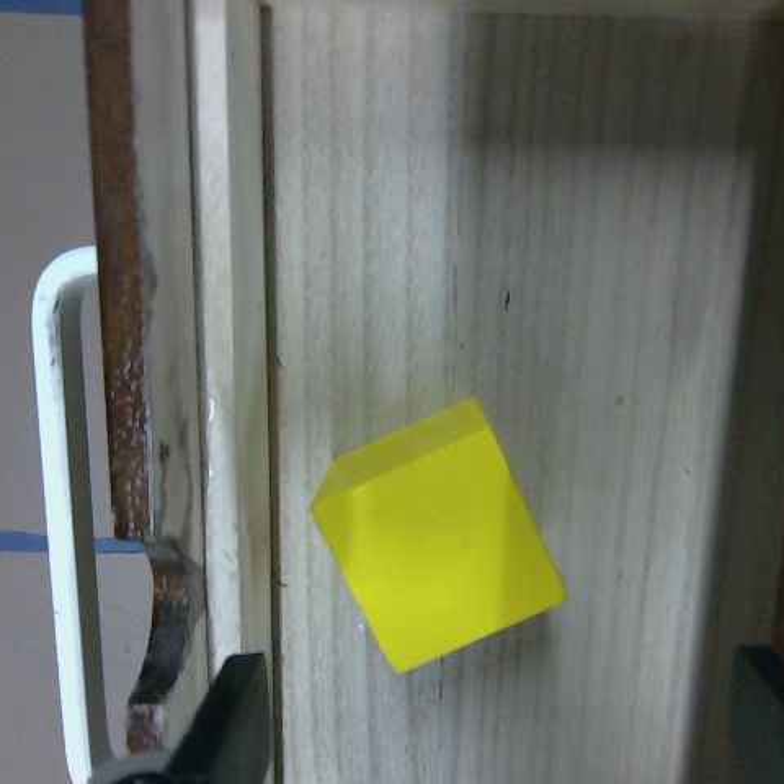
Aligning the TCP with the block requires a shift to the left.
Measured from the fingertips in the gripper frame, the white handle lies 10.6 cm to the left, 8.1 cm up and 3.9 cm forward.
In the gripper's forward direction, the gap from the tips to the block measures 2.9 cm.
